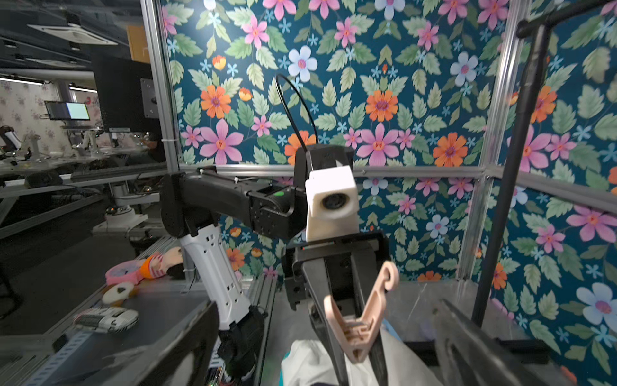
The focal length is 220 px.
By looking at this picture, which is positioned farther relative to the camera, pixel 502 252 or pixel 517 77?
pixel 502 252

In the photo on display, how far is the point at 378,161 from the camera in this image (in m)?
0.72

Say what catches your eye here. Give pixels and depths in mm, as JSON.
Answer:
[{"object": "pink clothespin", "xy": [357, 321], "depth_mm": 129}]

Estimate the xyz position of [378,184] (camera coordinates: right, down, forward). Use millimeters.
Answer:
(207, -11, 746)

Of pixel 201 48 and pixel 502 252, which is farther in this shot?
pixel 502 252

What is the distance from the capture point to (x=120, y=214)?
3.574 ft

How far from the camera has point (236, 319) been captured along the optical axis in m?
0.47

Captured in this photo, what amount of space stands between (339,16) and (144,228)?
1.24m

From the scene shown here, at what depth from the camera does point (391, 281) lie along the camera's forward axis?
4.48 inches

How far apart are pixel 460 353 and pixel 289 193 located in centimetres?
24.6

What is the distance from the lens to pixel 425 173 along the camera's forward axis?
0.72 metres

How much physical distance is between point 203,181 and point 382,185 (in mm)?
565

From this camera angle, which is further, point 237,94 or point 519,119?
point 237,94

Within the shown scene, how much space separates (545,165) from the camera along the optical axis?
0.56 m

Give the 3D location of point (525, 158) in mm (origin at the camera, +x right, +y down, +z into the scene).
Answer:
(587, -78, 615)

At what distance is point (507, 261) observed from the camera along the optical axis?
67.4cm

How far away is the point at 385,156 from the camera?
71.8 cm

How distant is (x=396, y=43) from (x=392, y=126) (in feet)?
0.72
